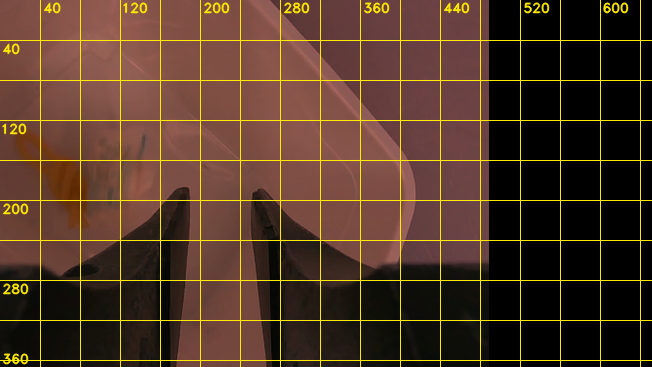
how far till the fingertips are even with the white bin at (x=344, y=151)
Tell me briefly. 12.7 centimetres.
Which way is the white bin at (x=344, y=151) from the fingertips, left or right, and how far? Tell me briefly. Roughly 10.7 centimetres to the right.
